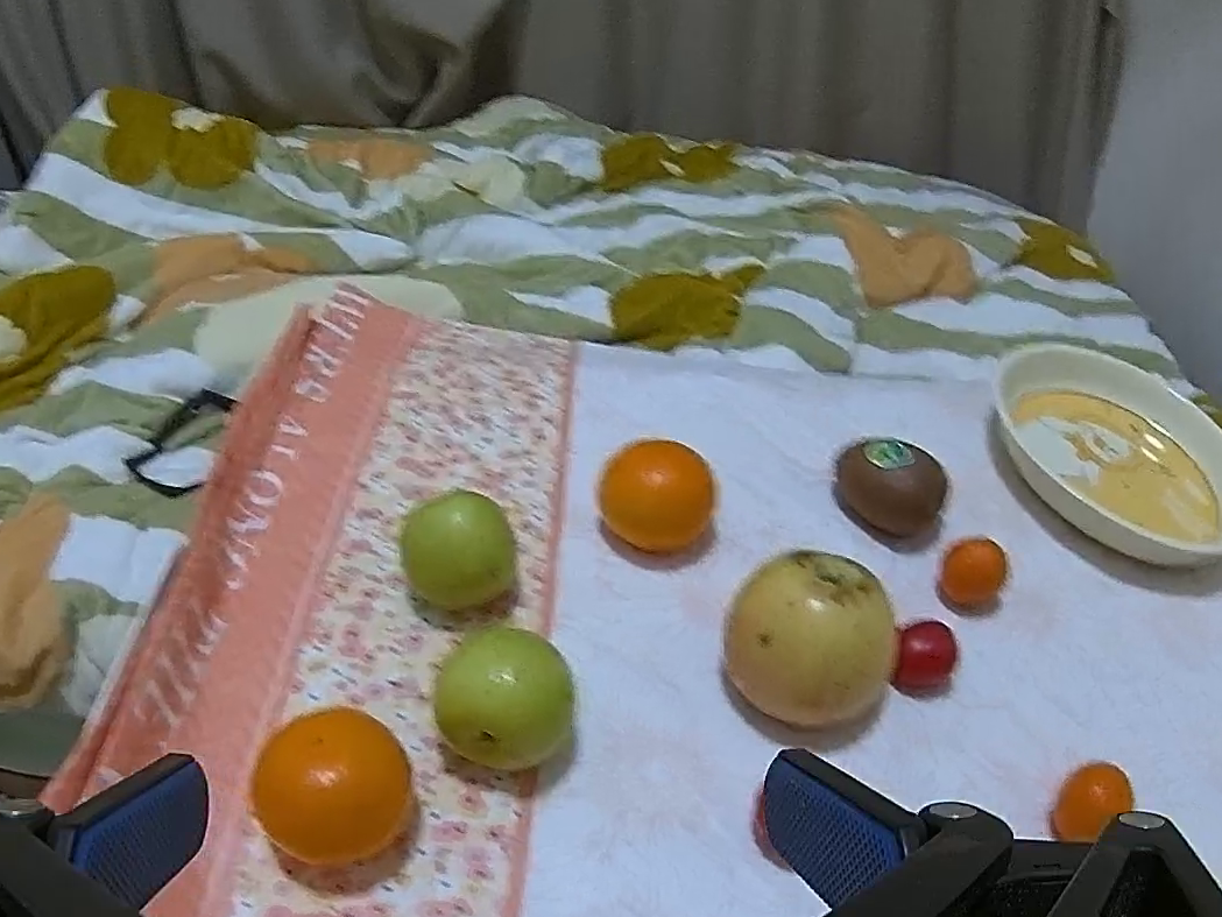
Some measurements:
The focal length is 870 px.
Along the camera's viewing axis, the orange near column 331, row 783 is 0.29 m out.
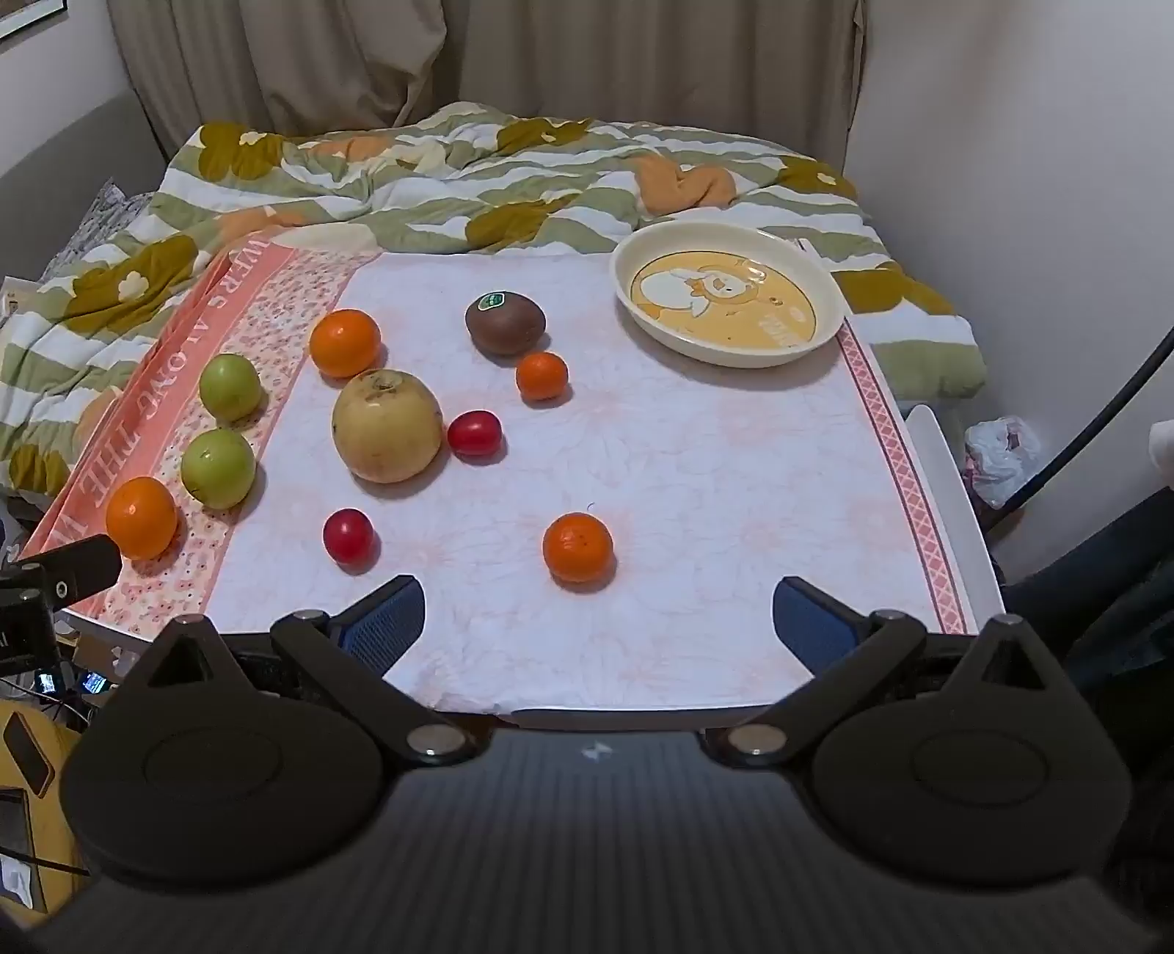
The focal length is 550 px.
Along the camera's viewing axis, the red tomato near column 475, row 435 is 0.33 m out.
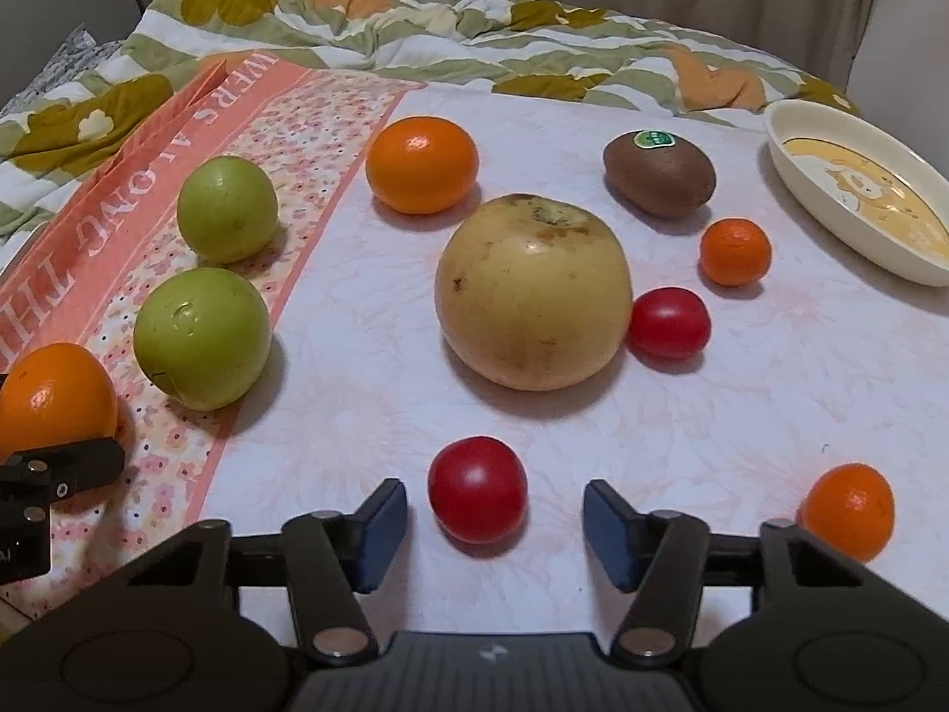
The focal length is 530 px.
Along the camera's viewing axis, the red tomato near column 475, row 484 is 0.15 m out.
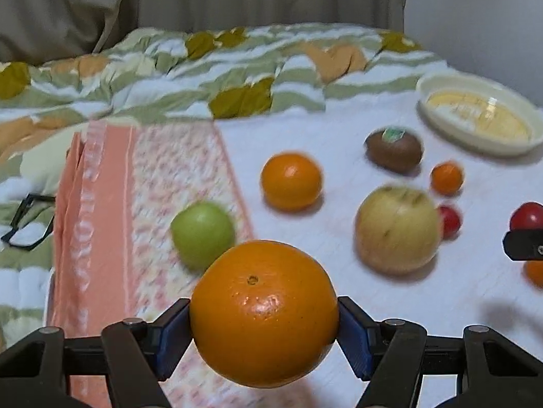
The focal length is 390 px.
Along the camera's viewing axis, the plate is 0.48 m out.
